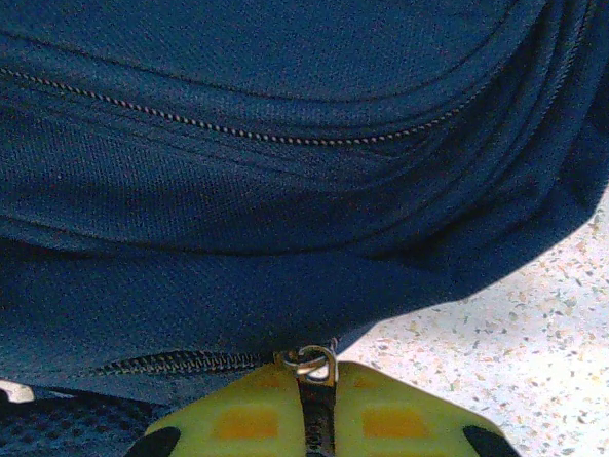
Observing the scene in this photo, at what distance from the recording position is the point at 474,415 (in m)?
0.065

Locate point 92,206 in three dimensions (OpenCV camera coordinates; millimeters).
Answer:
(-43, -4, 81)

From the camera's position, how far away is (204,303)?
0.249 feet

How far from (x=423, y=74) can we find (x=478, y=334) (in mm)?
114

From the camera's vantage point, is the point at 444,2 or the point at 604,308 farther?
the point at 604,308

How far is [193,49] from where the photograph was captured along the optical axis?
73 mm

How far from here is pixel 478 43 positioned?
0.076 metres

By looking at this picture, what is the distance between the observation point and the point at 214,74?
0.072m

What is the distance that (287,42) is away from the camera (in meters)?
0.075

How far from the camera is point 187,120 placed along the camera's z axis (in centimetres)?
7.5

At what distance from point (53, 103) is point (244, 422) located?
68 millimetres

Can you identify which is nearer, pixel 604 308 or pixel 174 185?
pixel 174 185

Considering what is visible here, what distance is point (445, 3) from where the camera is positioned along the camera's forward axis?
0.076 meters

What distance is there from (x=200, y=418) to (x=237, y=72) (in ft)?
0.198

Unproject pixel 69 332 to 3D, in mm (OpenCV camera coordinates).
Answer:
(-43, 19, 74)

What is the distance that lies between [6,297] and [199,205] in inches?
1.60

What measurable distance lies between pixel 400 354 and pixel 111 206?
11.8 cm

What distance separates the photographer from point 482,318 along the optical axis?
15.4 cm

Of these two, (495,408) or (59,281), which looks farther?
(495,408)

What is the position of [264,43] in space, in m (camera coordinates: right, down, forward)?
(-0.007, -0.034, 0.074)

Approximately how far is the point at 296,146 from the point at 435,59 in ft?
0.102
